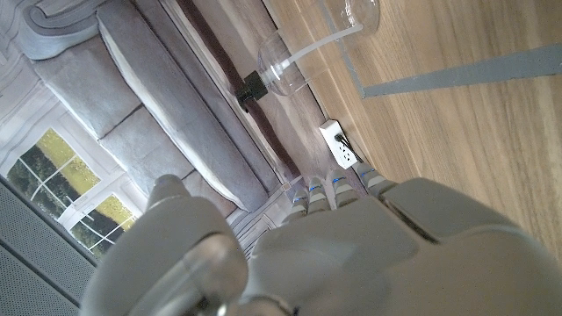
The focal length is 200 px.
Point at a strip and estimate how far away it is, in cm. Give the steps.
Pixel: (339, 146)
Edge pixels: (326, 121), (350, 165)
Apparent span = sqrt((350 - 326)^2 + (165 - 121)^2) = 50 px
Physical span ≈ 14.8 cm
Distance = focal length * physical span / apparent span = 200 * 14.8 / 50 = 59.2 cm
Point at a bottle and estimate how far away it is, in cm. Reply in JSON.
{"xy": [294, 64], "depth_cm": 23.8}
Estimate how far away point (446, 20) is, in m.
0.166
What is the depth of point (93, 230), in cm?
54.5
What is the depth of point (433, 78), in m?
0.208
